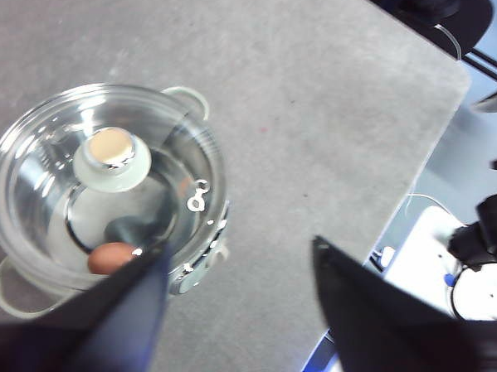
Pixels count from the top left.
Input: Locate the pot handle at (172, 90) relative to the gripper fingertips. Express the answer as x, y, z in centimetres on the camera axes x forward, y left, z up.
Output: (35.7, 8.8, 13.5)
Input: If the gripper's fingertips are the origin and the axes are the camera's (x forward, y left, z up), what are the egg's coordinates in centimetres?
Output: (28.7, 14.7, -6.5)
